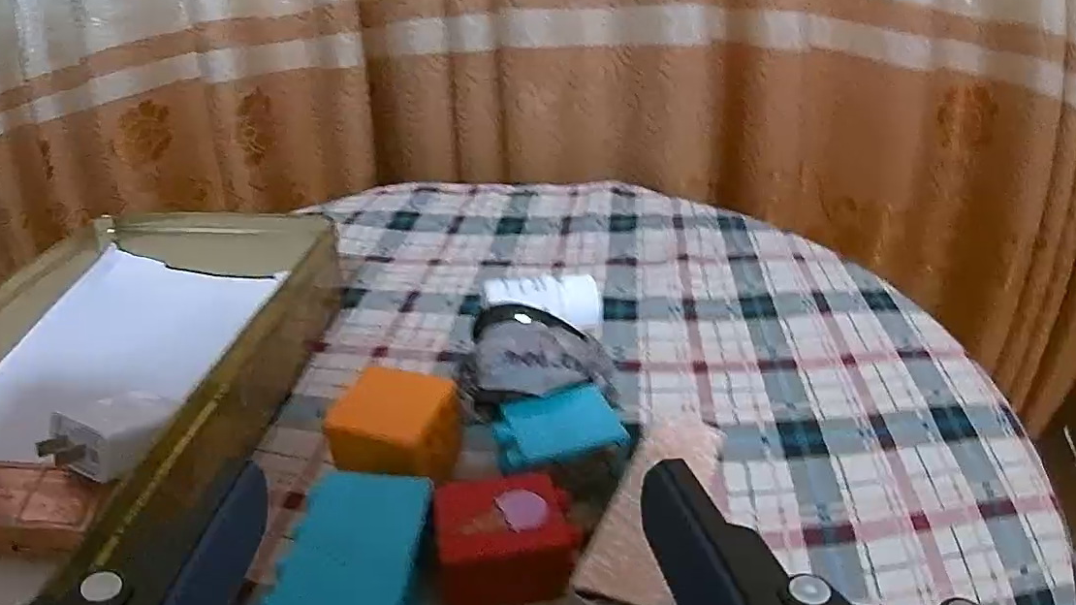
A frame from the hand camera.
**Question:** If this image were a map with north pointing down, which of the large teal block located at (349,570) or the small teal block located at (557,429) would lie further north?
**Answer:** the large teal block

**Question:** To get the small teal block located at (557,429) sliding toward the orange block located at (393,434), which side of it do I hit, left or right, camera view?
**Answer:** right

**Question:** If a sheet were pulled sideways across the picture so it covered the large teal block located at (349,570) before the small teal block located at (557,429), which side would it come from, left or right?
**Answer:** left

**Question:** In the picture, is moving to the large teal block located at (349,570) from the centre a move away from or towards the left edge?
**Answer:** towards

